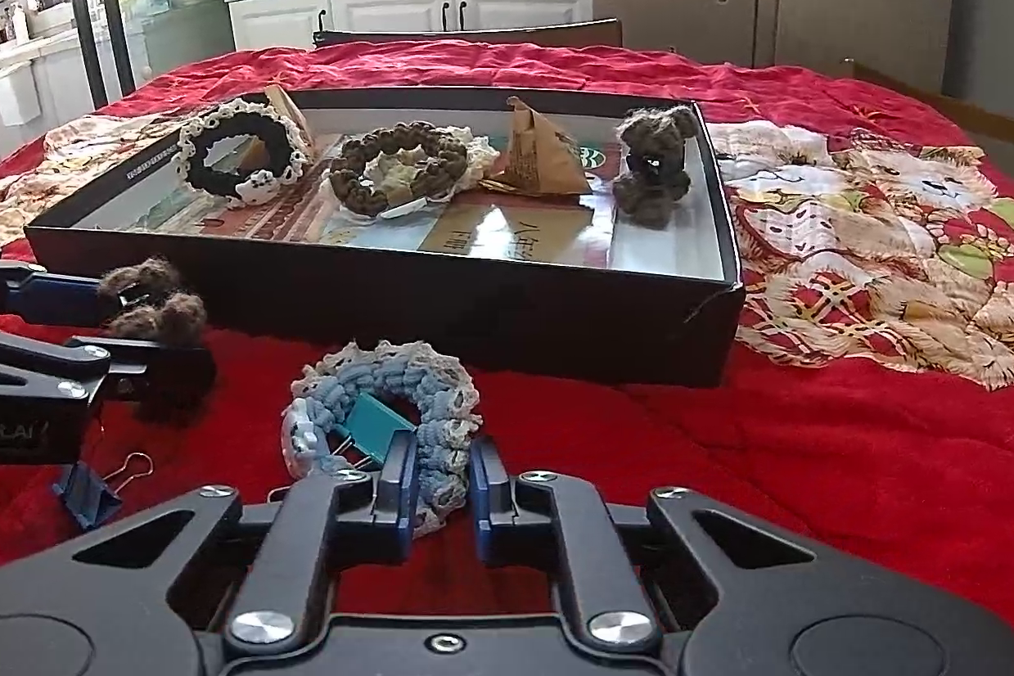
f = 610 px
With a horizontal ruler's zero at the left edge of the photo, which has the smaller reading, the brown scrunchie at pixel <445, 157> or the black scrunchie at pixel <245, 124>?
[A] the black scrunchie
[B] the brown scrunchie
A

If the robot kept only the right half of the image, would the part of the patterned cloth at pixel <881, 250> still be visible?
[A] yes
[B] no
A

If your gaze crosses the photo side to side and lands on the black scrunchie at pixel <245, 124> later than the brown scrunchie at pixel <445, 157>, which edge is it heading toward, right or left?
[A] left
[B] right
A

